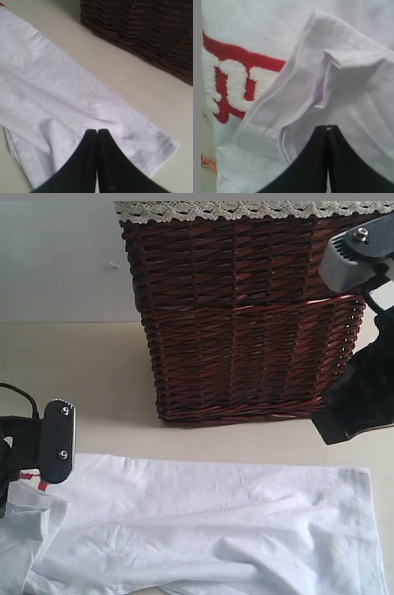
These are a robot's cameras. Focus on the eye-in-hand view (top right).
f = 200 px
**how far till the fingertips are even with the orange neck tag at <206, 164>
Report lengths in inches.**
5.4 inches

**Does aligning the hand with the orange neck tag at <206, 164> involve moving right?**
No

